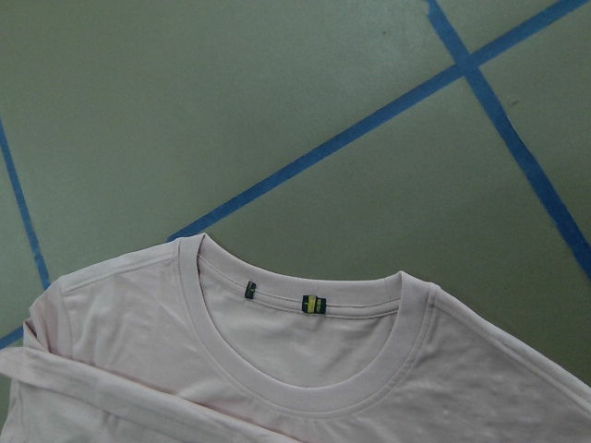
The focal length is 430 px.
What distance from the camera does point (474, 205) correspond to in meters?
0.269

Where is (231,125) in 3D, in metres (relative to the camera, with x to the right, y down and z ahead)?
(-0.052, -0.075, 0.338)

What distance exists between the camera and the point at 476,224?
268 mm

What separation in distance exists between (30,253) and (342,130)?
316 mm

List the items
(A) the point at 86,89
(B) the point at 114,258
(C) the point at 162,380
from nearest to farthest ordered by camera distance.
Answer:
(C) the point at 162,380
(B) the point at 114,258
(A) the point at 86,89

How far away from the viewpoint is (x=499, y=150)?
0.267 m

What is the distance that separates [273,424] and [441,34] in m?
0.292

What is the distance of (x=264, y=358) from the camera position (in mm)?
309

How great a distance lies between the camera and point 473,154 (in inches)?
10.70

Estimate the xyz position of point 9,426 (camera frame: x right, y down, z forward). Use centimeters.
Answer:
(-26.3, 19.0, 38.9)

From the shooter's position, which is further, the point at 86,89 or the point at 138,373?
the point at 86,89

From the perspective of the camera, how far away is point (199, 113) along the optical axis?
1.147ft

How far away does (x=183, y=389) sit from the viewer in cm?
33.1

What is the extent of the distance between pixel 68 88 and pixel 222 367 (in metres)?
0.298

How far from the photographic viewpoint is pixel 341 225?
0.980 ft

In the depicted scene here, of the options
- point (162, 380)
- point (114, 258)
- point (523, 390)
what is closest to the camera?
point (523, 390)

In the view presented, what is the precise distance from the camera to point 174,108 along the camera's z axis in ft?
1.177

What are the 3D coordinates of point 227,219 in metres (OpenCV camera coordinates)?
(-0.054, -0.001, 0.331)

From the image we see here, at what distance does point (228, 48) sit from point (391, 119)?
149mm

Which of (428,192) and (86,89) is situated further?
(86,89)

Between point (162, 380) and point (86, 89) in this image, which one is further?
point (86, 89)

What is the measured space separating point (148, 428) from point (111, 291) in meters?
0.115

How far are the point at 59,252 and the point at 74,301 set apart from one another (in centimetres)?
4.9
